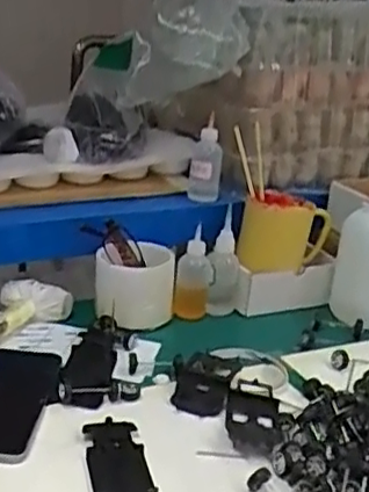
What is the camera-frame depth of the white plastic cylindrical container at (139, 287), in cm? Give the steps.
Opposite edges: (140, 241), (140, 330)
Physical size parallel to the image plane ≈ 10.0 cm
Apparent size = 330 - 241 = 89 px
Focal length ≈ 730 px
Distance = focal length · physical size / apparent size = 730 · 10.0 / 89 = 82.0 cm
